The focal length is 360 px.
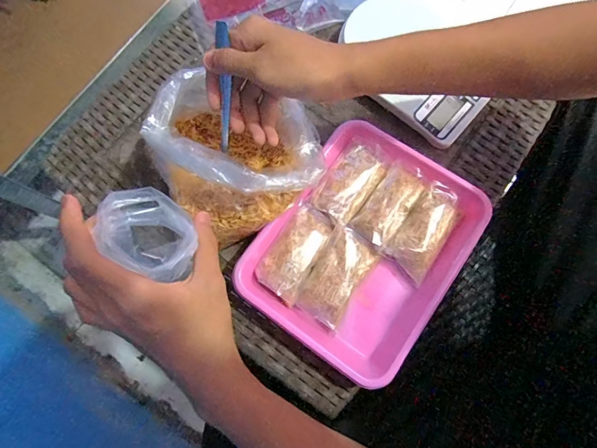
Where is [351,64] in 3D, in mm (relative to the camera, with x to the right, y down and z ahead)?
(39, -118, 264)

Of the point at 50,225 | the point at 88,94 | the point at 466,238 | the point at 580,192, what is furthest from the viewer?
the point at 50,225

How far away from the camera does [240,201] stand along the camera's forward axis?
1.079 ft

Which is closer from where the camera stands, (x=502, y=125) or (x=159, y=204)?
(x=159, y=204)

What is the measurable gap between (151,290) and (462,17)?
1.49 metres

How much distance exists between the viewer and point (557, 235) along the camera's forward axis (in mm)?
465

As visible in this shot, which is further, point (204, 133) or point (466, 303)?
point (466, 303)

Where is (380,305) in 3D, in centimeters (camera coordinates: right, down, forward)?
(8.3, 8.3, 36.2)

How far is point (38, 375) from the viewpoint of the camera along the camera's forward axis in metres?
0.59

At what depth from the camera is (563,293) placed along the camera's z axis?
0.46m

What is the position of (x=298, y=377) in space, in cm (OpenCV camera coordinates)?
(0.0, 15.3, 35.4)

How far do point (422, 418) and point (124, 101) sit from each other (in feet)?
1.73

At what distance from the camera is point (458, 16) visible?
129.7cm

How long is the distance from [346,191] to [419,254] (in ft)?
0.31

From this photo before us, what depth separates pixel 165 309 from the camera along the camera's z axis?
0.759ft

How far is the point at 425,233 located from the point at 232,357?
21.3cm

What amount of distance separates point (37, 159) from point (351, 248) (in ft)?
1.87

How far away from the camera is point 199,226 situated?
0.27m

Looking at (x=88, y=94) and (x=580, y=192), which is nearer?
(x=580, y=192)

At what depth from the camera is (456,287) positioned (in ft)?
1.63

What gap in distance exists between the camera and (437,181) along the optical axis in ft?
1.18

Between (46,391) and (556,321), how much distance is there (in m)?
0.77

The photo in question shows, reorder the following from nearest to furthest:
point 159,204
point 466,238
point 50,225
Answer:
point 159,204, point 466,238, point 50,225
